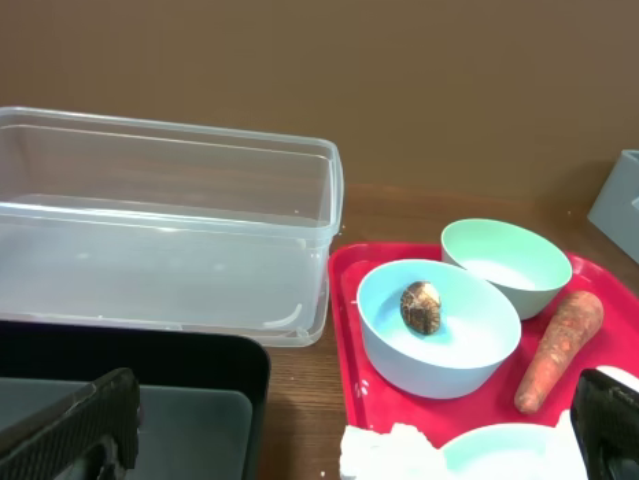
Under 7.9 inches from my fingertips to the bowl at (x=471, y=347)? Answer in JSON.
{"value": false}

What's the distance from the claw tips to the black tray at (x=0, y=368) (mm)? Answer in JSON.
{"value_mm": 291}

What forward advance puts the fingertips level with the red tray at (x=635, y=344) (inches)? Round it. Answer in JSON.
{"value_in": 9}

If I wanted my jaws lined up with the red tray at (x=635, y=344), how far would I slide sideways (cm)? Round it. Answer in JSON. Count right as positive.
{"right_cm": 24}

